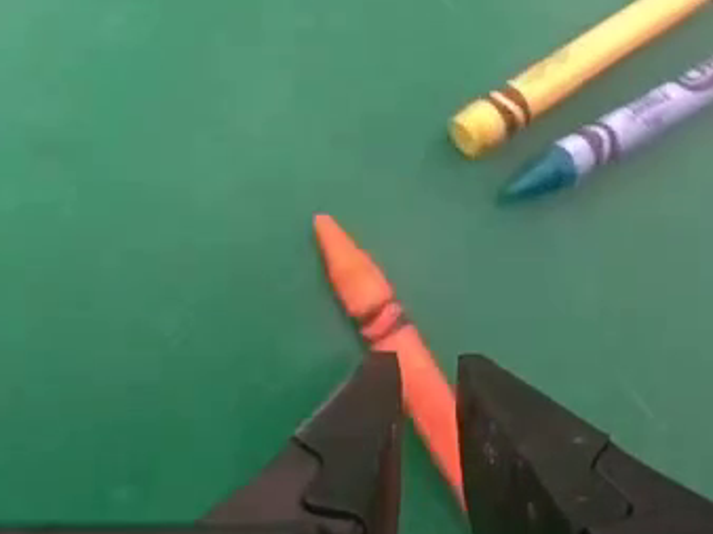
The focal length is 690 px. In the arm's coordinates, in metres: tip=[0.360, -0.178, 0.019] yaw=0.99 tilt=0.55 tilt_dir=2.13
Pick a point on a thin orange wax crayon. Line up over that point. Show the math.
Thin orange wax crayon: at (384, 317)
Where the gripper would land: (400, 381)
Error right in the image ≈ -0.004 m
Error up in the image ≈ 0.012 m
Image right, in the arm's axes = (cos(yaw), sin(yaw)) = (cos(0.99), sin(0.99)) = (0.549, 0.836)
Image up, in the arm's axes = (-sin(yaw), cos(yaw)) = (-0.836, 0.549)
Move = error right × image right + error up × image up = -0.004 × (0.549, 0.836) + 0.012 × (-0.836, 0.549) = (-0.012, 0.003) m
New position = tip + move = (0.360, -0.178) + (-0.012, 0.003) = (0.348, -0.175) m
Distance to move = √((-0.012)² + 0.003²) = 0.012 m
Lined up already (within 0.02 m)? 0.012 < 0.02, so yes
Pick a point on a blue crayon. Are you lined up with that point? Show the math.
Blue crayon: at (680, 100)
Where the gripper would land: (400, 381)
Error right in the image ≈ 0.056 m
Error up in the image ≈ 0.056 m
Image right, in the arm's axes = (cos(yaw), sin(yaw)) = (cos(0.99), sin(0.99)) = (0.549, 0.836)
Image up, in the arm's axes = (-sin(yaw), cos(yaw)) = (-0.836, 0.549)
Move = error right × image right + error up × image up = 0.056 × (0.549, 0.836) + 0.056 × (-0.836, 0.549) = (-0.016, 0.078) m
New position = tip + move = (0.360, -0.178) + (-0.016, 0.078) = (0.344, -0.100) m
Distance to move = √((-0.016)² + 0.078²) = 0.080 m
Lined up (within 0.02 m)? 0.080 ≥ 0.02, so no
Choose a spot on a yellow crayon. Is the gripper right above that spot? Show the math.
Yellow crayon: at (614, 41)
Where the gripper would land: (400, 381)
Error right in the image ≈ 0.042 m
Error up in the image ≈ 0.067 m
Image right, in the arm's axes = (cos(yaw), sin(yaw)) = (cos(0.99), sin(0.99)) = (0.549, 0.836)
Image up, in the arm's axes = (-sin(yaw), cos(yaw)) = (-0.836, 0.549)
Move = error right × image right + error up × image up = 0.042 × (0.549, 0.836) + 0.067 × (-0.836, 0.549) = (-0.033, 0.072) m
New position = tip + move = (0.360, -0.178) + (-0.033, 0.072) = (0.327, -0.106) m
Distance to move = √((-0.033)² + 0.072²) = 0.079 m
Lined up (within 0.02 m)? 0.079 ≥ 0.02, so no
